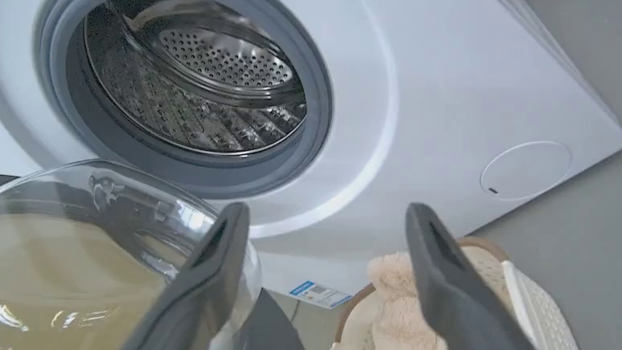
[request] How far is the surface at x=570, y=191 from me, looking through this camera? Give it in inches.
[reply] 21.3 inches
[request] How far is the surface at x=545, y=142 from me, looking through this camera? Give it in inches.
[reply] 18.4 inches
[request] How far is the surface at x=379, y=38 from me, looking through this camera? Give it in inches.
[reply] 15.6 inches
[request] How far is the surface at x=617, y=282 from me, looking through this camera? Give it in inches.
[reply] 17.4 inches
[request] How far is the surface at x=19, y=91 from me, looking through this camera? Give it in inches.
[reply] 19.3 inches
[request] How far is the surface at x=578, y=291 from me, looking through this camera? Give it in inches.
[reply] 18.6 inches
